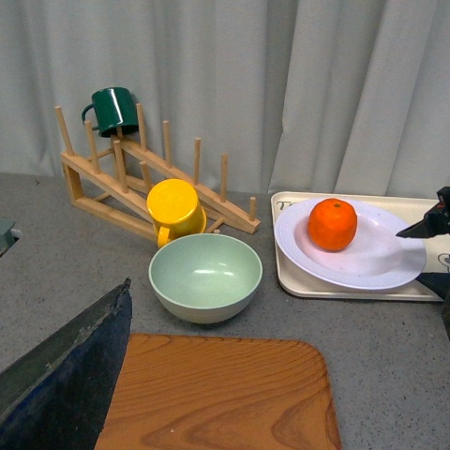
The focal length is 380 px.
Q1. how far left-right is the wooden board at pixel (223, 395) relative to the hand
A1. 3.7cm left.

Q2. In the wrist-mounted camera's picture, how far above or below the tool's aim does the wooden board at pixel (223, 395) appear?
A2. 26.4cm down.

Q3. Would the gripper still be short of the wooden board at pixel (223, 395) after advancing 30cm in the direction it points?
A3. Nope.

